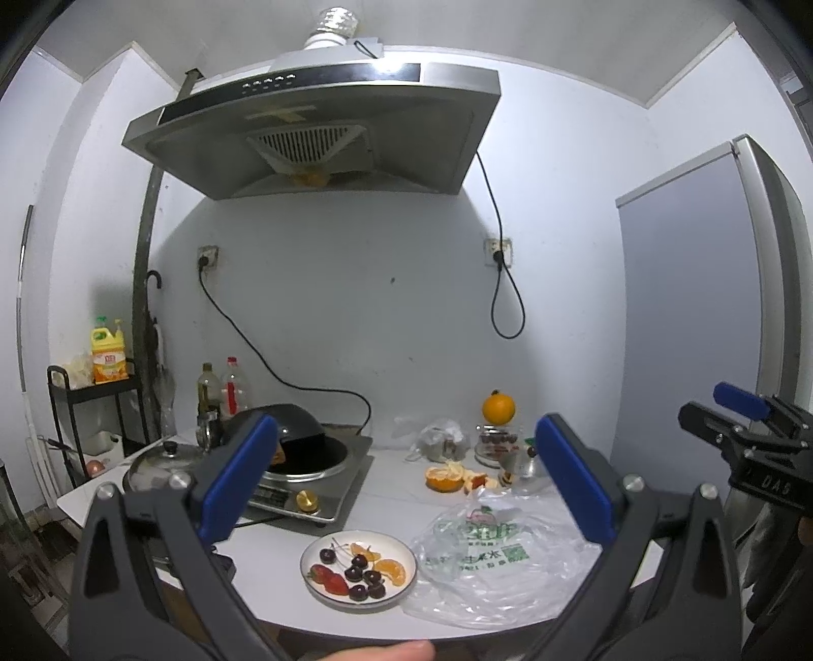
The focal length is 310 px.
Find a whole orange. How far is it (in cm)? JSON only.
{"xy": [498, 407], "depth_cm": 80.4}
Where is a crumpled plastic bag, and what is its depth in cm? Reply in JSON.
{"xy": [501, 565], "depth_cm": 40.4}
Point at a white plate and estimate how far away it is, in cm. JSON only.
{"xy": [397, 547], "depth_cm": 44.1}
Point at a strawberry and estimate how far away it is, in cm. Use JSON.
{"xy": [331, 583], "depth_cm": 33.1}
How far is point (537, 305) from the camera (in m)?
0.950
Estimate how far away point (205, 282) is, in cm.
94.5
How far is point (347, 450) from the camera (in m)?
0.734
